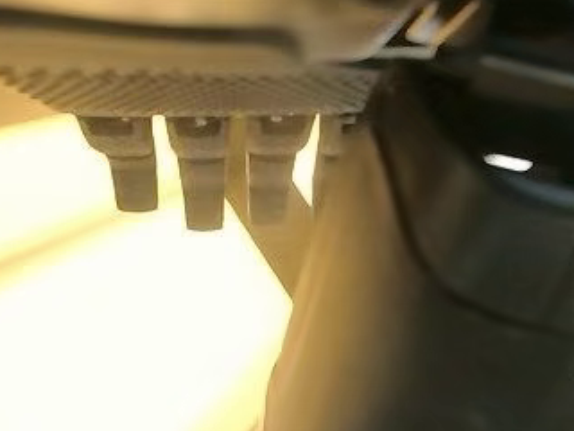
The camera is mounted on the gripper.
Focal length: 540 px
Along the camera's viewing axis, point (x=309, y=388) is 3 inches out.
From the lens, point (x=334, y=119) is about 4 inches away.
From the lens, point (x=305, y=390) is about 3 inches away.
